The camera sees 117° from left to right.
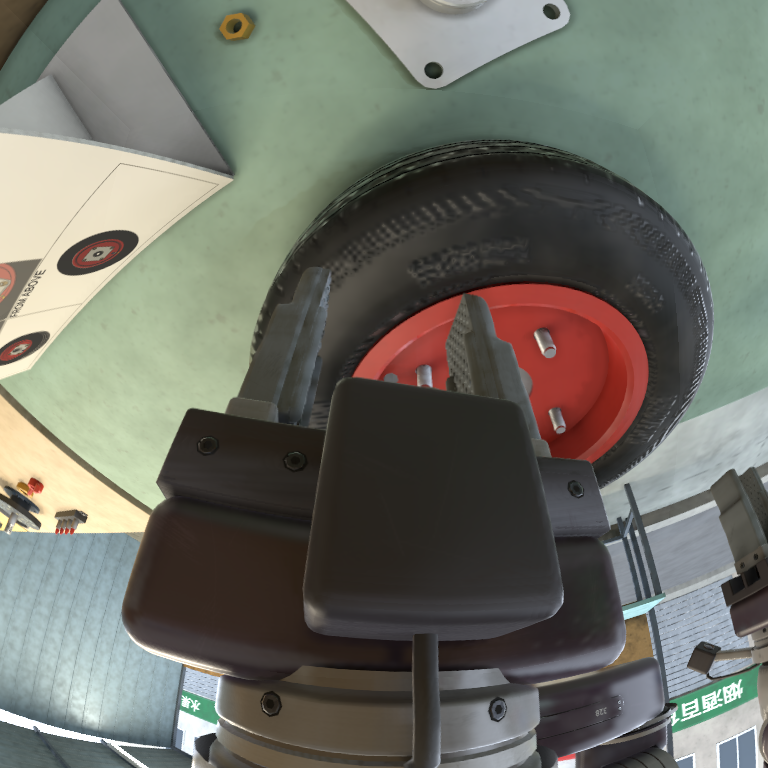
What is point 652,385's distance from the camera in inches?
8.86

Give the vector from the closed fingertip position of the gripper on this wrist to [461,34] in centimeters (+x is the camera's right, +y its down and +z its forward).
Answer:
(4.2, -17.1, -0.7)

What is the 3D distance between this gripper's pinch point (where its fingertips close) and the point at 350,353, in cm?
6.5

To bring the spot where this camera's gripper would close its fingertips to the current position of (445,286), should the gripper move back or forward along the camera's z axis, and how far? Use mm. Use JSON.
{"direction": "forward", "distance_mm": 27}

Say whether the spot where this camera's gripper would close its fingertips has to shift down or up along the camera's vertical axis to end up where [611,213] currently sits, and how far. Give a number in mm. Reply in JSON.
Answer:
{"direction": "up", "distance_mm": 50}

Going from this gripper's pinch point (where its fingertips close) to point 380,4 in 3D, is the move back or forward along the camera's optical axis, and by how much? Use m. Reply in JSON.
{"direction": "back", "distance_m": 0.019}

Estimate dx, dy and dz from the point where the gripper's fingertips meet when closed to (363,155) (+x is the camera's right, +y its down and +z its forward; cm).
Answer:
(-1.7, -11.7, 5.9)

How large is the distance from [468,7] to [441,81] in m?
0.05

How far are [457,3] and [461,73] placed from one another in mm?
49

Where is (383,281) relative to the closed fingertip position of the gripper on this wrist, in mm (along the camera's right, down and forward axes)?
(-4, -18, 24)

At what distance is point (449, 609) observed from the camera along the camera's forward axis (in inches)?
1.37

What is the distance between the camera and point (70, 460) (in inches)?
20.73

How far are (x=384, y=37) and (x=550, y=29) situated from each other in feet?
0.33

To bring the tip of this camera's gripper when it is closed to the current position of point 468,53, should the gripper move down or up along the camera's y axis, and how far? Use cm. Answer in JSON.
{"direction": "up", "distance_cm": 16.2}

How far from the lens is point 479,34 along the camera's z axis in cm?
14.7

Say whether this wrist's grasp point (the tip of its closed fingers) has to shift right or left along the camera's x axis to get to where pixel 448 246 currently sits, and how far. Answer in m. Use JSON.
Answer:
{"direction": "right", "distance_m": 0.026}

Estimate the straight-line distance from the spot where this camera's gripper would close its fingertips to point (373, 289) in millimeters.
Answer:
32

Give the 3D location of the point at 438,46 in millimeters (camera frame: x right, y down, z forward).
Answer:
(32, -196, 155)

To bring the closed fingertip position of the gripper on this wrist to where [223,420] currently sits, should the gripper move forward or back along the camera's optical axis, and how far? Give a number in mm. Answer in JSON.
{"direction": "back", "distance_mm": 83}

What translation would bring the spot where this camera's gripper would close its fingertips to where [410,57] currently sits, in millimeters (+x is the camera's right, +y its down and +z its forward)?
(12, -159, 6)
